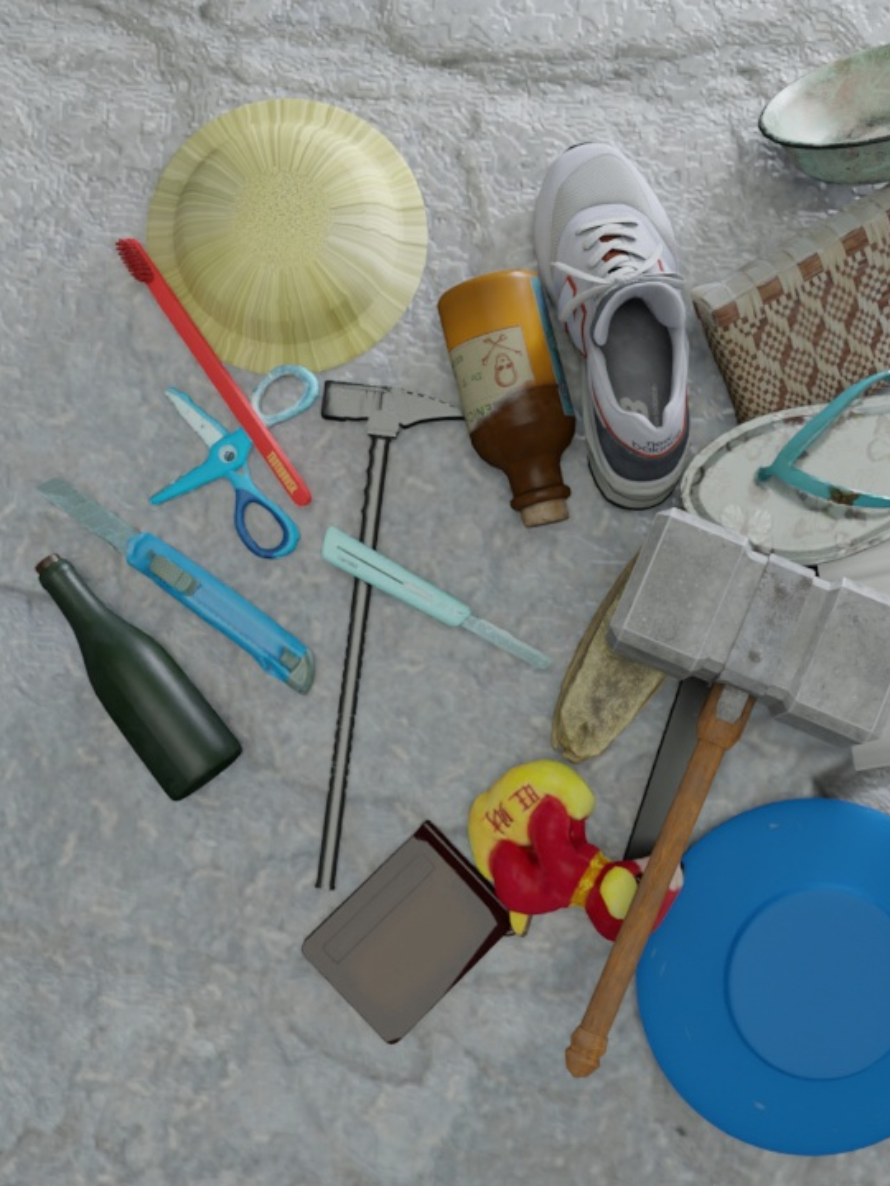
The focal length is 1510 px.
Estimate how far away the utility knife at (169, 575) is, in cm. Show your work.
Edges: (53, 479), (314, 680)
Real size across the view ≈ 21.2 cm
Size in the image = sqrt((314 - 53)^2 + (680 - 479)^2) = 329 px
Depth = focal length * real size / size in the image = 1510 * 21.2 / 329 = 97.3 cm
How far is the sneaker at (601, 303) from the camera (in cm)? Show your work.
Edges: (580, 145), (657, 506)
Real size across the view ≈ 22.6 cm
Size in the image = sqrt((657 - 580)^2 + (506 - 145)^2) = 369 px
Depth = focal length * real size / size in the image = 1510 * 22.6 / 369 = 92.5 cm
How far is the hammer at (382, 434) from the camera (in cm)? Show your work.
Edges: (344, 381), (334, 888)
Real size across the view ≈ 32.6 cm
Size in the image = sqrt((344 - 334)^2 + (888 - 381)^2) = 507 px
Depth = focal length * real size / size in the image = 1510 * 32.6 / 507 = 97.1 cm
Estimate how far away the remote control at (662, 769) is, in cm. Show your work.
Edges: (696, 679), (638, 858)
Real size across the view ≈ 12.0 cm
Size in the image = sqrt((696 - 638)^2 + (858 - 679)^2) = 188 px
Depth = focal length * real size / size in the image = 1510 * 12.0 / 188 = 96.4 cm
